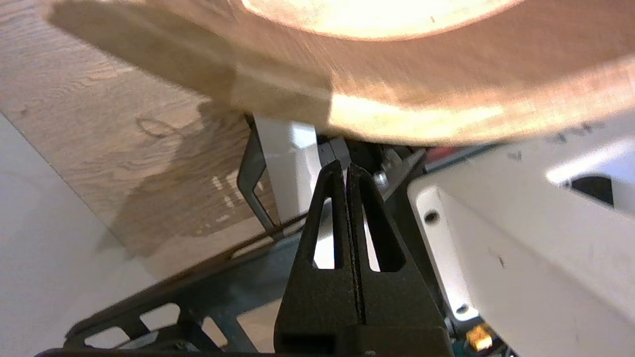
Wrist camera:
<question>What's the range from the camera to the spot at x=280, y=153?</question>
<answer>49 cm</answer>
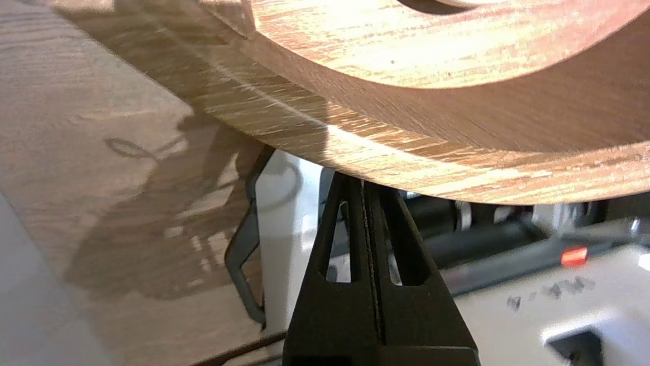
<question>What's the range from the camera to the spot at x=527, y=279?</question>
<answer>29 cm</answer>
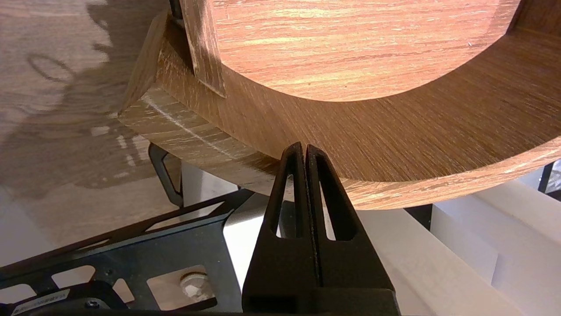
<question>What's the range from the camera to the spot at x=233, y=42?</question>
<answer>18 cm</answer>
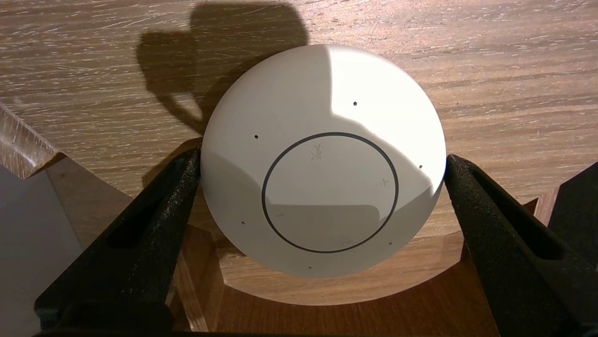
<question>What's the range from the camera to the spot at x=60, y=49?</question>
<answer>12 cm</answer>
